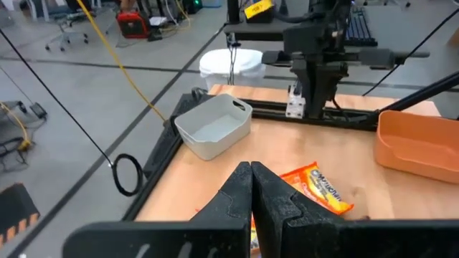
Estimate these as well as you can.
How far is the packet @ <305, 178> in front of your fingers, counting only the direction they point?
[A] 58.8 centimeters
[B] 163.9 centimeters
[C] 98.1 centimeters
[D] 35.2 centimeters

[D] 35.2 centimeters

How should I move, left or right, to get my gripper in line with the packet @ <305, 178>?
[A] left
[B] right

[B] right

